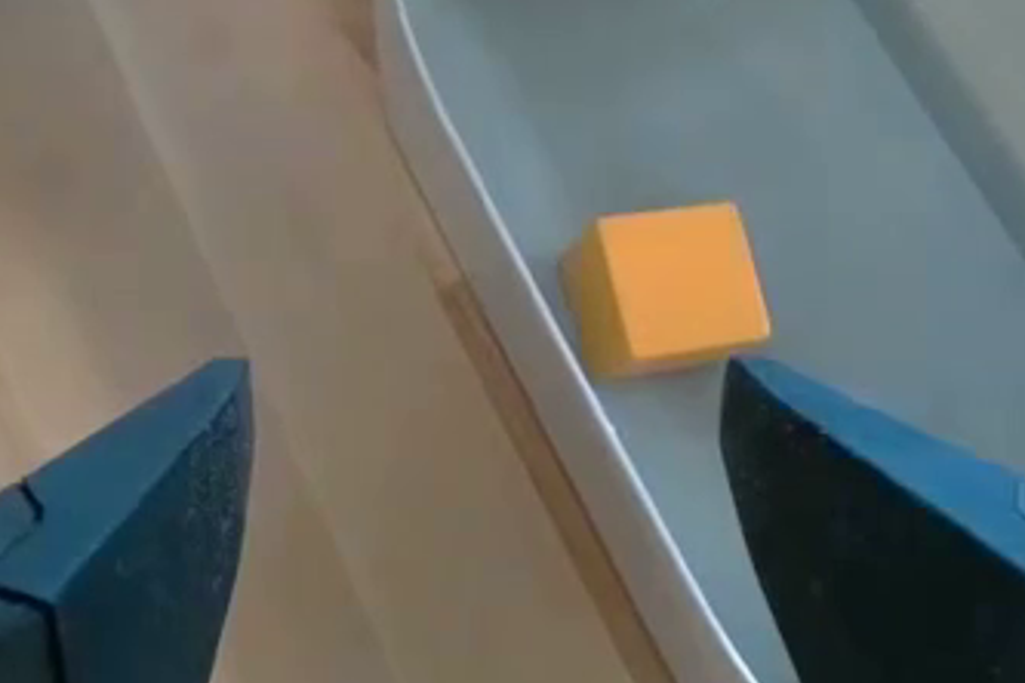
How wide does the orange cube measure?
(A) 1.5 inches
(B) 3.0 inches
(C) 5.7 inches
A
